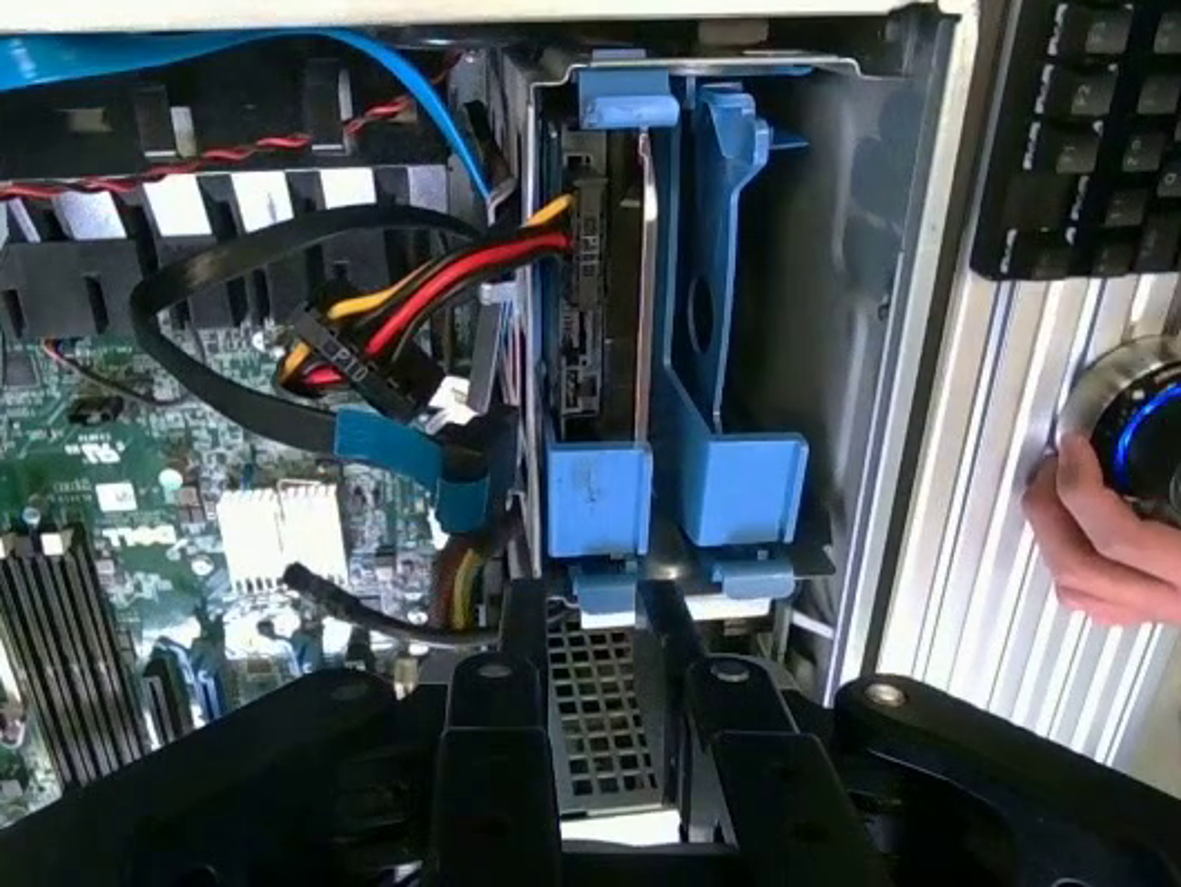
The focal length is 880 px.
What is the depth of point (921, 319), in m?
0.163
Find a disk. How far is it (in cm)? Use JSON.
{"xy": [625, 330], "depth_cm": 17.6}
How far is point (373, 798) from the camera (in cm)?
9.7
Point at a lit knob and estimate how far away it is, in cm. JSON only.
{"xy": [1179, 426], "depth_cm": 34.3}
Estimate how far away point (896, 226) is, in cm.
17.1
